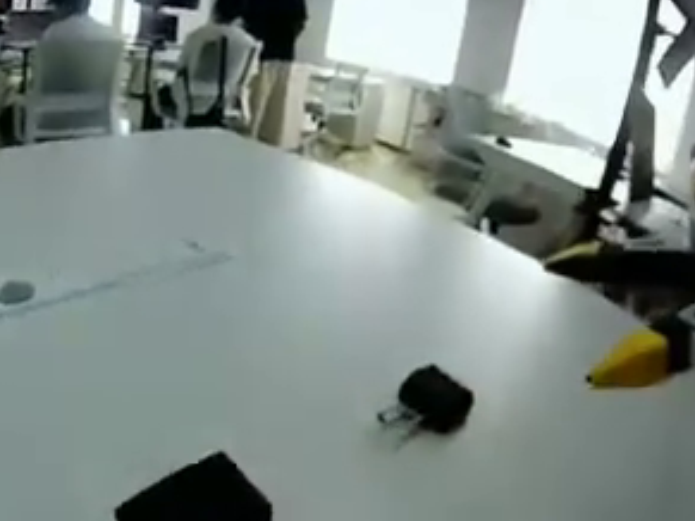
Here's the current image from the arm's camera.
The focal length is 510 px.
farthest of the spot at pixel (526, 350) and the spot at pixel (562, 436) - the spot at pixel (526, 350)
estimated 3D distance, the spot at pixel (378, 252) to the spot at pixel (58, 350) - 418 mm
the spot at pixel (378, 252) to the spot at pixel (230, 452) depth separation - 357 mm
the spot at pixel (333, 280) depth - 552 mm
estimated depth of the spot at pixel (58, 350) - 340 mm
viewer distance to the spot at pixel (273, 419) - 336 mm
